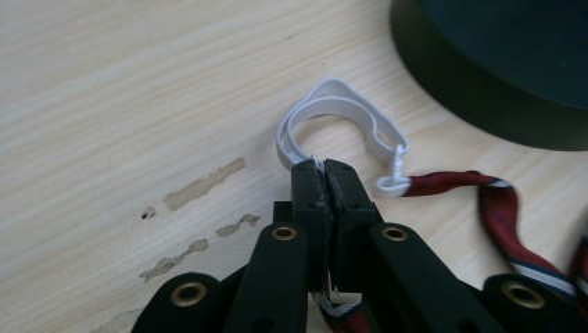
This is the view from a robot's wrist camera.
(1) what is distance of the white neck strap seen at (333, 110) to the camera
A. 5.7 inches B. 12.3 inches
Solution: A
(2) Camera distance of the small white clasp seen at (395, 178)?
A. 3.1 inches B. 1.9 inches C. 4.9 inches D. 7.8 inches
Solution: C
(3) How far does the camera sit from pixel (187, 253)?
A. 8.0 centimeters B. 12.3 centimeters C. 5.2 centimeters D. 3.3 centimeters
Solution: B
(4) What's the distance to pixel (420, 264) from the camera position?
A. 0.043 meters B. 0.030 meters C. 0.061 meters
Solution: C
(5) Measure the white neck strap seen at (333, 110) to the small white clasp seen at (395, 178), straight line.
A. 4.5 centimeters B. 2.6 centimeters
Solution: A
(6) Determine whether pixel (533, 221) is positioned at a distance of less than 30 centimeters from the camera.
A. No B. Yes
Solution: B
